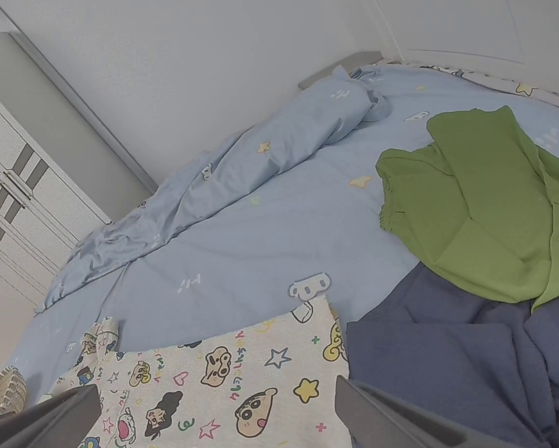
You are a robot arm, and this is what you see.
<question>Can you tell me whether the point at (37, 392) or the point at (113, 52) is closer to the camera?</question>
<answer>Of the two, the point at (37, 392) and the point at (113, 52), the one nearest the camera is the point at (37, 392).</answer>
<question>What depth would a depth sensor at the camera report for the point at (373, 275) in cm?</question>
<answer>Measured from the camera, the point at (373, 275) is 27.4cm away.</answer>
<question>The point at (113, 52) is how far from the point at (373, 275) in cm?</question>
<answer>The real-world distance between the point at (373, 275) and the point at (113, 52) is approximately 173.2cm.</answer>
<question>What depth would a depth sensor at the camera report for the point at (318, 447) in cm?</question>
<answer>The camera sees the point at (318, 447) at a depth of 15.1cm.</answer>
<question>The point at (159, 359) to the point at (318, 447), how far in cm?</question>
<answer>A string stretched from the point at (159, 359) to the point at (318, 447) would measure 25.0cm.</answer>
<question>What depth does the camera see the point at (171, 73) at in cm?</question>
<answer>The distance from the camera to the point at (171, 73) is 129.9cm.</answer>
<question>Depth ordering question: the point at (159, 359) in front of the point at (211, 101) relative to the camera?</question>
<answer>Yes</answer>
